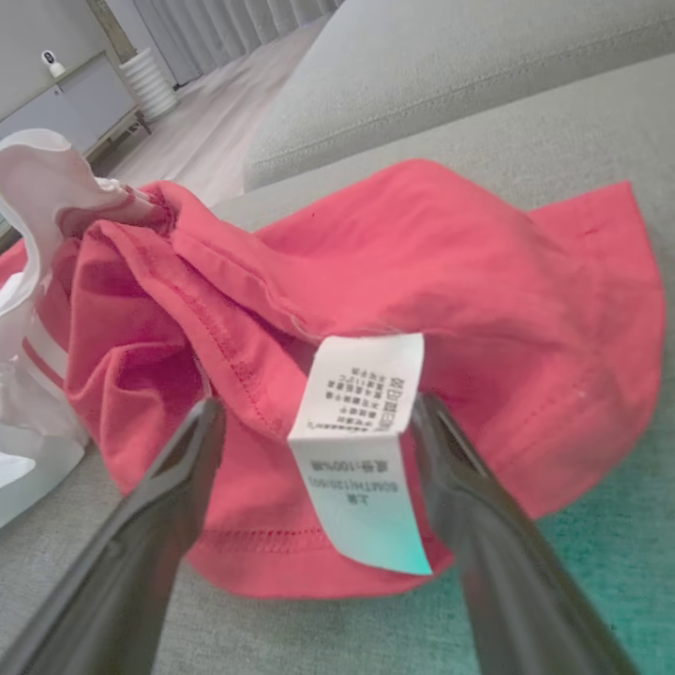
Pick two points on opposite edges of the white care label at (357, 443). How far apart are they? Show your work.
Physical size ~ 5.4 cm
Edges: (354, 337), (361, 562)
Size in the image = sqrt((361 - 354)**2 + (562 - 337)**2) = 225 px
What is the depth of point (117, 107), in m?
2.648
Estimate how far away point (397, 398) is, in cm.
10.4
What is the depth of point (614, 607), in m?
0.094
